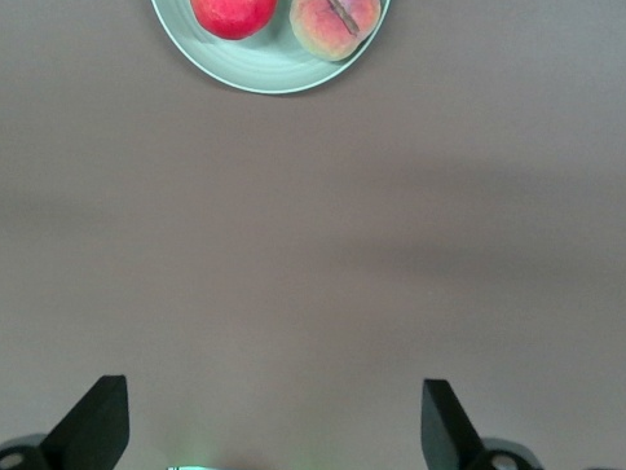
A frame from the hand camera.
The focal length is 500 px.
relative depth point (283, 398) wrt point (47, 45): 159 millimetres
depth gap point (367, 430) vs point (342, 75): 162 millimetres
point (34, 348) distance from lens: 601 millimetres
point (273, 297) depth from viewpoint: 586 millimetres
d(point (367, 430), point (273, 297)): 228 millimetres
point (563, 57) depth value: 498 millimetres
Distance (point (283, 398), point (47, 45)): 476 millimetres
